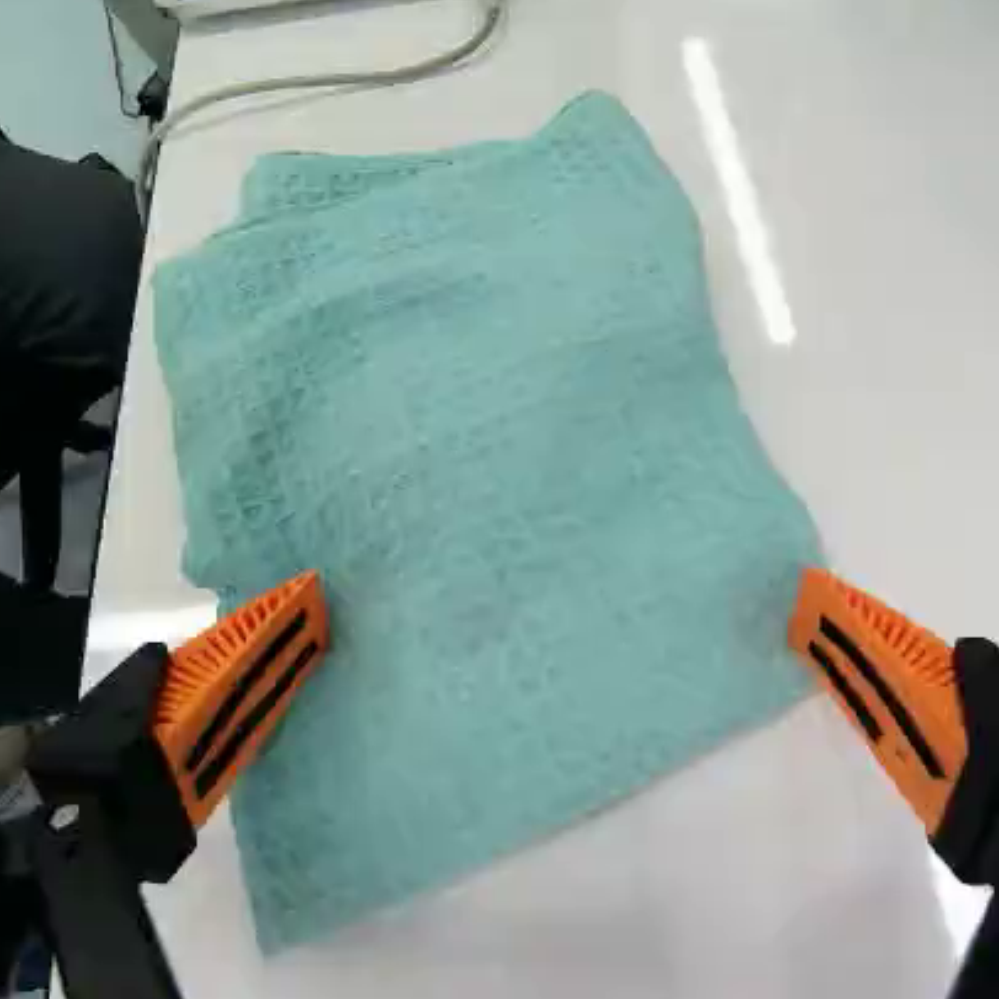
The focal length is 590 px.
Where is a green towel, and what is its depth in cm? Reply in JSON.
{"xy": [458, 404], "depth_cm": 18.4}
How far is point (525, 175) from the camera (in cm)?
22.5
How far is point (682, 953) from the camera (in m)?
0.146
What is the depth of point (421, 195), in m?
0.221
